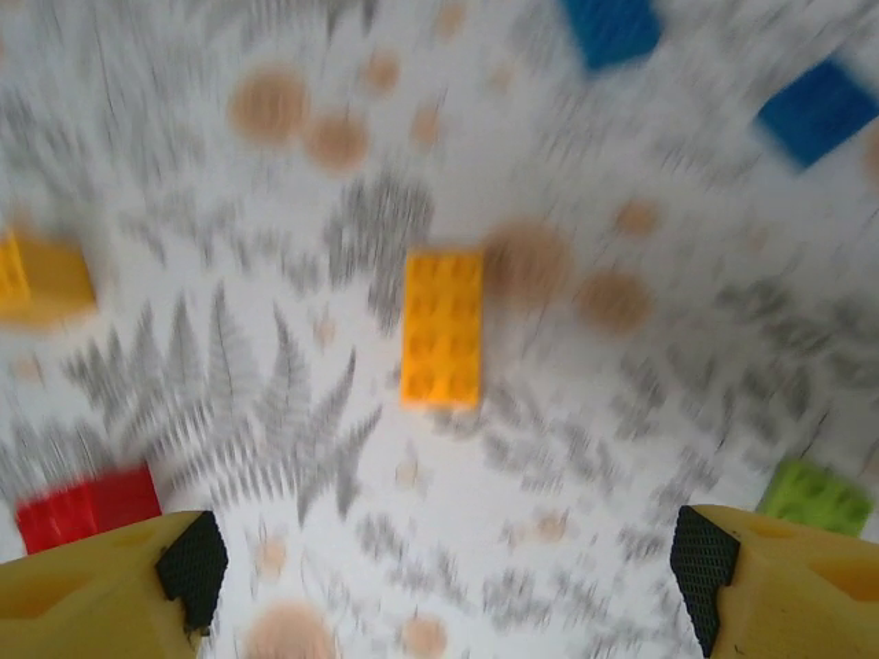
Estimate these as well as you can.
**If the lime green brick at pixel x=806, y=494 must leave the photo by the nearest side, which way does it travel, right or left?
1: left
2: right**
2: right

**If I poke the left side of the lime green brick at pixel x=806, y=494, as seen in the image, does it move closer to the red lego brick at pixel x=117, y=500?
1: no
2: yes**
1: no

